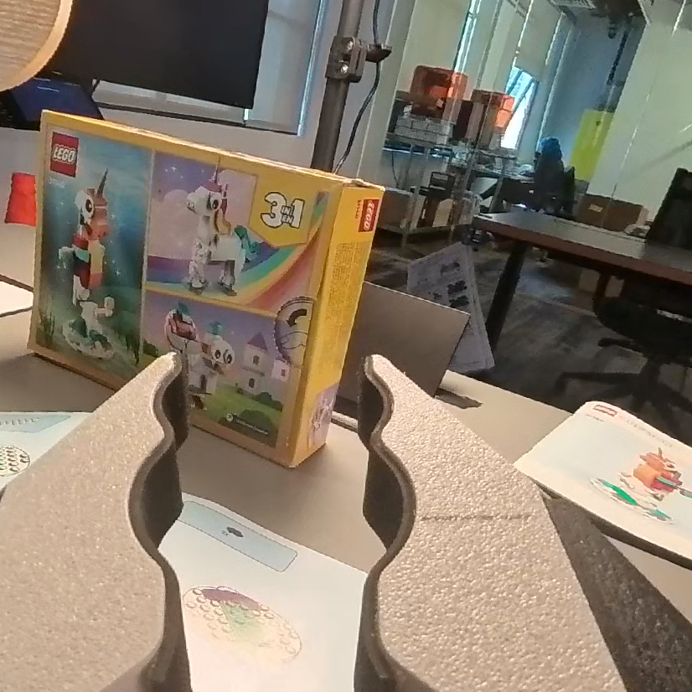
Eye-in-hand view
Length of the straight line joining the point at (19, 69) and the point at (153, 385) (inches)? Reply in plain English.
Looks like 13.2 inches.
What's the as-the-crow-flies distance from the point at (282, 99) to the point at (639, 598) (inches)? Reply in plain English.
It comes to 208.5 inches.
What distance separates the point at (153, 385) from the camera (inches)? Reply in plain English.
About 4.6 inches from the camera.
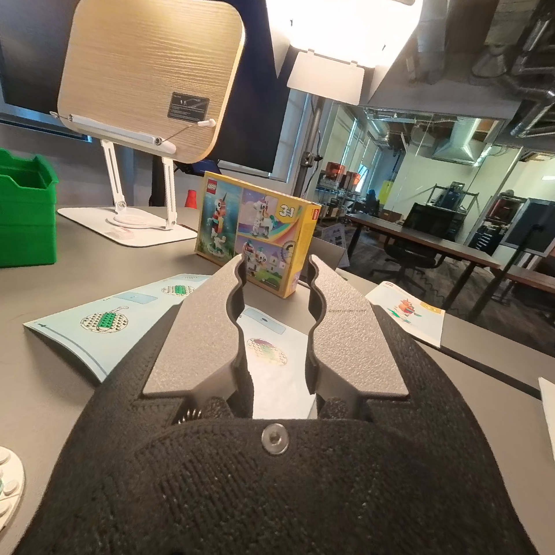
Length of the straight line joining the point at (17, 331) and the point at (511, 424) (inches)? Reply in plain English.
Looks like 18.2 inches.
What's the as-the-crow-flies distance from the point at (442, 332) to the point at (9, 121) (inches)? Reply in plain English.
It comes to 118.8 inches.
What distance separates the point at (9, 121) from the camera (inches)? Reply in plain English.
About 70.6 inches from the camera.
